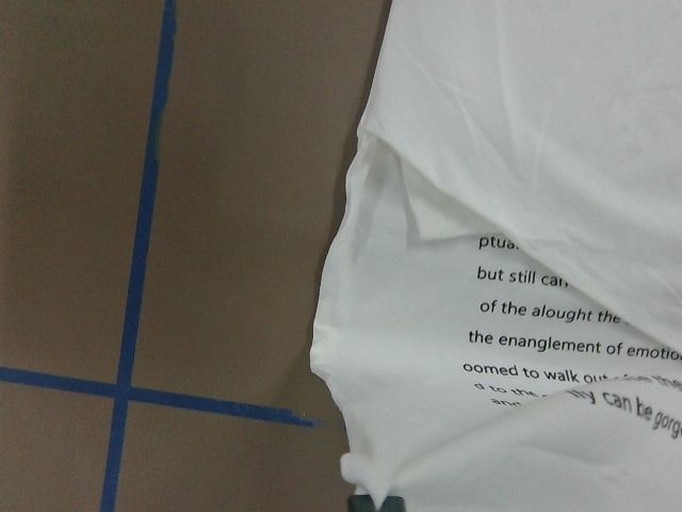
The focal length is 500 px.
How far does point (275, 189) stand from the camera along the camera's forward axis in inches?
13.34

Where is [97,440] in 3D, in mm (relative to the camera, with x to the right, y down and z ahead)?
(-172, 128, 349)

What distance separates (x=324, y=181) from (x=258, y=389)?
153mm

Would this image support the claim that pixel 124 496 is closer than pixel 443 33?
No

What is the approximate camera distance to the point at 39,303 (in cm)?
34.2

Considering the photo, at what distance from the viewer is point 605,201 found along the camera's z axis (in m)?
0.340

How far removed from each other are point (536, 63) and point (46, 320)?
37.8 centimetres

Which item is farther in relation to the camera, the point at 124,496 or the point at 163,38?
the point at 124,496

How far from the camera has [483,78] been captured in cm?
33.3

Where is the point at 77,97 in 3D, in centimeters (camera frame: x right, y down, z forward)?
(-17.7, -10.8, 33.2)

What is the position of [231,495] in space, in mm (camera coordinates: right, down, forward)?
(-79, 170, 356)

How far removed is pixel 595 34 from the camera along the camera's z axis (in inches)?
13.05

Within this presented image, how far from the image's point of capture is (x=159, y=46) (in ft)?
1.081

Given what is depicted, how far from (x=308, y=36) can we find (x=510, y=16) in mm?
136

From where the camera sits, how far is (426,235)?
340mm

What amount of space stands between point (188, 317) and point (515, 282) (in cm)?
22.8

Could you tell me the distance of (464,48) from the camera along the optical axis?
1.087 feet

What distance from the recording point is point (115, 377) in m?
0.346

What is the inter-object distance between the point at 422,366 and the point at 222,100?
0.743 feet

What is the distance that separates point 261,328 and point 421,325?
112 millimetres
